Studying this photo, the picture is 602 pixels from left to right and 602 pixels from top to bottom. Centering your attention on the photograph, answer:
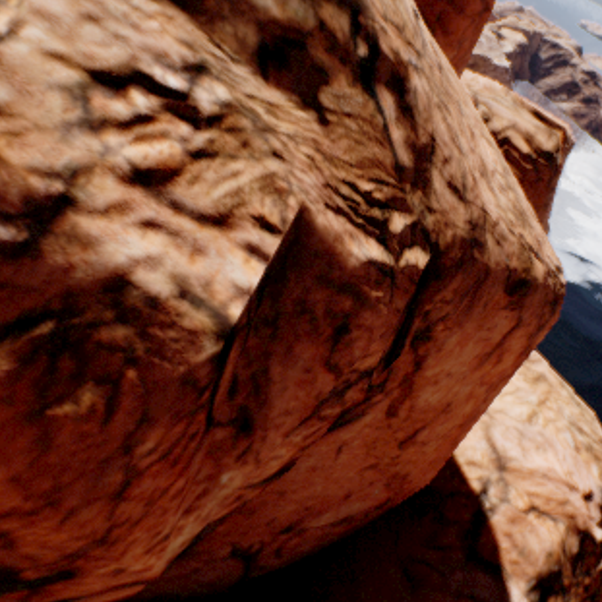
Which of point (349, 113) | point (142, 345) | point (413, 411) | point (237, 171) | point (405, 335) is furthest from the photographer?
point (413, 411)

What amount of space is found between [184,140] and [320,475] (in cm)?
790

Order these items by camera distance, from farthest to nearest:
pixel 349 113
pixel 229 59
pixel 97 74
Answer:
pixel 349 113 → pixel 229 59 → pixel 97 74

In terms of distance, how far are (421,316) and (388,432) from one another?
3.36 meters

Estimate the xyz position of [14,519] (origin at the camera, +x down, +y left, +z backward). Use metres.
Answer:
(1.56, 2.03, -4.88)

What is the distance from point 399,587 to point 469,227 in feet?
33.1

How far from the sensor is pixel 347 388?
8.09 meters

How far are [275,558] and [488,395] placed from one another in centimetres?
594

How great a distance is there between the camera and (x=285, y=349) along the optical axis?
6751mm

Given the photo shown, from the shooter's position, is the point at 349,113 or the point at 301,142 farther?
the point at 349,113

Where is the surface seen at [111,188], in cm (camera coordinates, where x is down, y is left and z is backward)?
(-90, 146, -503)

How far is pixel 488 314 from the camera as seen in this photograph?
452 inches

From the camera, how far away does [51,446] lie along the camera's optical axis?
4.60 meters

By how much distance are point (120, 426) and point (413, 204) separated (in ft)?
17.2

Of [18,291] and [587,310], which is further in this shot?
[587,310]

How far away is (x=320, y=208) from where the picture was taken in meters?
6.68

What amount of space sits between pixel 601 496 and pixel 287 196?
17137mm

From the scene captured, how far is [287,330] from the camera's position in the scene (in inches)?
264

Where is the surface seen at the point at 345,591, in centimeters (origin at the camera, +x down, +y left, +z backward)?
(693, -116, -1535)

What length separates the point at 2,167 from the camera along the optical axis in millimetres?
4573

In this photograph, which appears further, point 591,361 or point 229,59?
point 591,361

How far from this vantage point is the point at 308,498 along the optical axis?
12330mm

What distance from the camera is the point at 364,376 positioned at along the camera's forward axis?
26.8 feet
